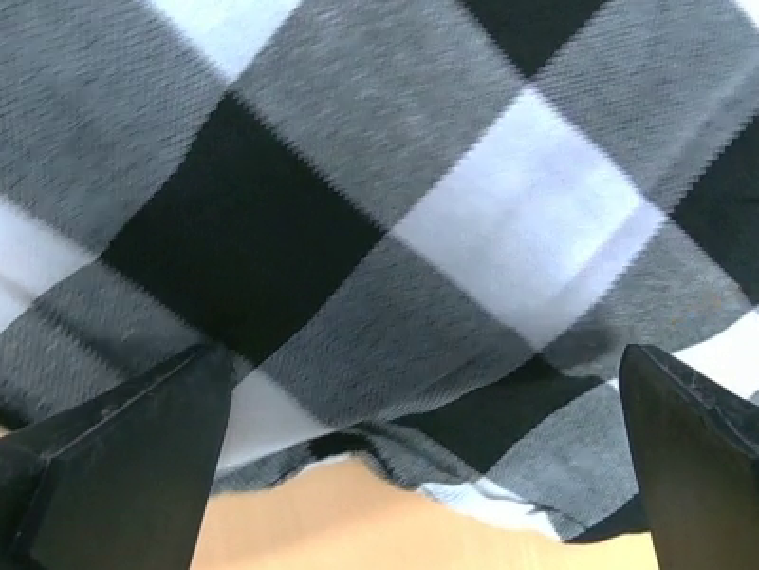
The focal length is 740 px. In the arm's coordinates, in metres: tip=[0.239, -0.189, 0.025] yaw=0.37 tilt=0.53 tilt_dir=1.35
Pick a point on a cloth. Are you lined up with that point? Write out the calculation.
Cloth: at (420, 109)
Spot straight below the gripper: (411, 333)
Error right in the image ~ 0.003 m
Error up in the image ~ 0.047 m
Image right, in the arm's axes = (cos(yaw), sin(yaw)) = (cos(0.37), sin(0.37)) = (0.932, 0.362)
Image up, in the arm's axes = (-sin(yaw), cos(yaw)) = (-0.362, 0.932)
Move = error right * image right + error up * image up = 0.003 * (0.932, 0.362) + 0.047 * (-0.362, 0.932) = (-0.014, 0.045) m
Target = tip + move = (0.239, -0.189) + (-0.014, 0.045) = (0.225, -0.144) m
Distance to move = sqrt((-0.014)**2 + 0.045**2) = 0.047 m
Lined up (within 0.02 m)? 0.047 >= 0.02, so no
